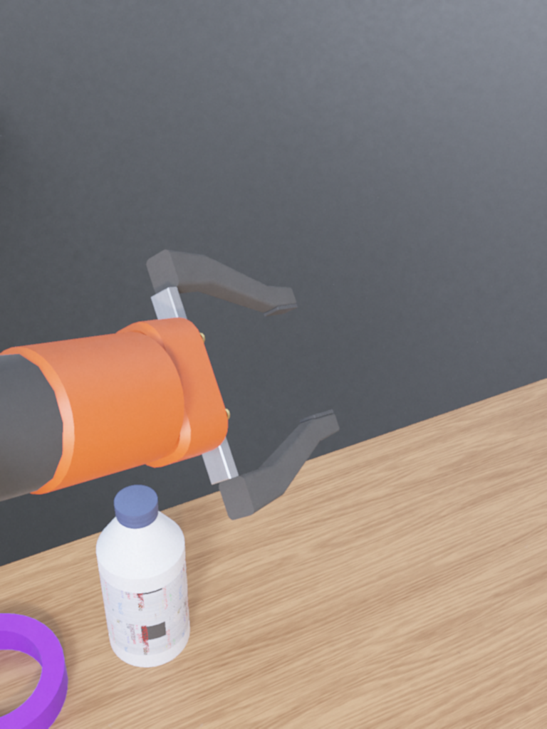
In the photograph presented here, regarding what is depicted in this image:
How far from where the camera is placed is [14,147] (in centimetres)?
295.4

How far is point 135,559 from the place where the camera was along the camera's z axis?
629mm

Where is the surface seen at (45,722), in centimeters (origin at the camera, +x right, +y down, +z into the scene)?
(-16.4, 25.8, 64.7)

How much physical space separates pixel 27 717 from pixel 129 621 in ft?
0.31

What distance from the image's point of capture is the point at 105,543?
2.104 feet

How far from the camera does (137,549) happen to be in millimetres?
629

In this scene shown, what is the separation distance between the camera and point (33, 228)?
252.9cm

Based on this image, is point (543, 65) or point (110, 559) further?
point (543, 65)

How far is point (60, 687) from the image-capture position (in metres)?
0.66

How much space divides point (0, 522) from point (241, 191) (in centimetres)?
141.2

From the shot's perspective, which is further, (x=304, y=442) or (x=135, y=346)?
(x=304, y=442)

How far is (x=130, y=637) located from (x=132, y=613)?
31 millimetres

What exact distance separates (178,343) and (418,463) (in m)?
0.56

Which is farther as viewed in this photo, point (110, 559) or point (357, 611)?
point (357, 611)

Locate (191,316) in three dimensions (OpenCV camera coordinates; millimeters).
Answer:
(-201, -118, 2198)

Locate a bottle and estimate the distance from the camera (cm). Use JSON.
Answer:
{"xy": [144, 580], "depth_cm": 63.3}

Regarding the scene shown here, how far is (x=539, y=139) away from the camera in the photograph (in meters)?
3.08

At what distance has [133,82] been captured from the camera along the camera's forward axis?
3.44 metres
